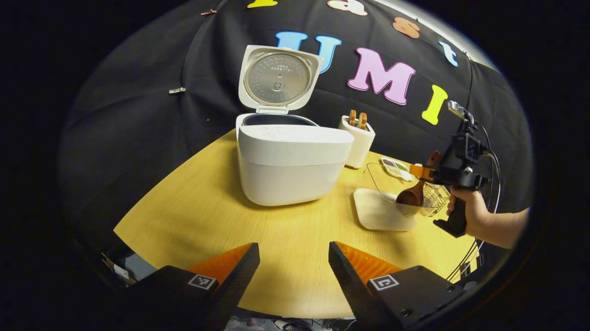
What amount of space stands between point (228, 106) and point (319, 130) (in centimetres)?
66.5

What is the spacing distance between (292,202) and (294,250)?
11.6 centimetres

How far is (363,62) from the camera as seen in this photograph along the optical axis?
57.0cm

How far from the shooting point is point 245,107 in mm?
737

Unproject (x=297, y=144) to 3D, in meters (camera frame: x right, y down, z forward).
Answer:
(0.005, -0.035, 0.236)

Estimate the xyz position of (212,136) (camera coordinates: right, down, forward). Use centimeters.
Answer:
(-47.4, -19.8, 82.5)

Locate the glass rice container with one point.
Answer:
(378,213)

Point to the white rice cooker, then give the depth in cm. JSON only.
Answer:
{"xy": [291, 163], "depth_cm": 25.4}

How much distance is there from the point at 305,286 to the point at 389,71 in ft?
3.20

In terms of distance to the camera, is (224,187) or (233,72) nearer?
(224,187)

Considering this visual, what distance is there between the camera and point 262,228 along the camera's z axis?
291 millimetres

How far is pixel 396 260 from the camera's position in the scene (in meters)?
0.24

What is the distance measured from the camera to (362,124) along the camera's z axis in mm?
494

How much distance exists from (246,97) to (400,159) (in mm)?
846

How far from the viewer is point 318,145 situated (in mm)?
248

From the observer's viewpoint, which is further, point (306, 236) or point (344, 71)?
point (344, 71)

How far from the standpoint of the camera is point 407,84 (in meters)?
0.58

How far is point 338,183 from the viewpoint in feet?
1.53

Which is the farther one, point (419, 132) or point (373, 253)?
point (419, 132)
